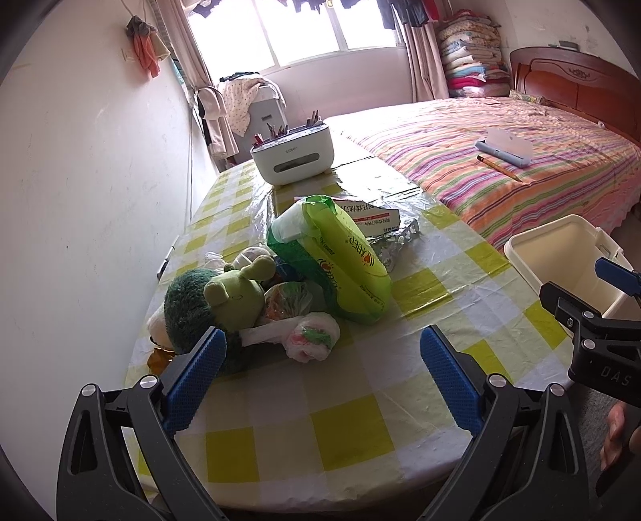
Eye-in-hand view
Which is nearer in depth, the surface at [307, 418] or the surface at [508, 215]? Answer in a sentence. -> That would be the surface at [307, 418].
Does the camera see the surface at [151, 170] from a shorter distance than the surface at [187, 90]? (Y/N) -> Y
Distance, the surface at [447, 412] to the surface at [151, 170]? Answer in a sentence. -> I'd say 44.1 inches.
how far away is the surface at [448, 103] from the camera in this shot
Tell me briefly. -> Somewhere near 45.7 inches.
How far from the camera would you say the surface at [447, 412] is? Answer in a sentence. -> I'd estimate 5.9 inches.
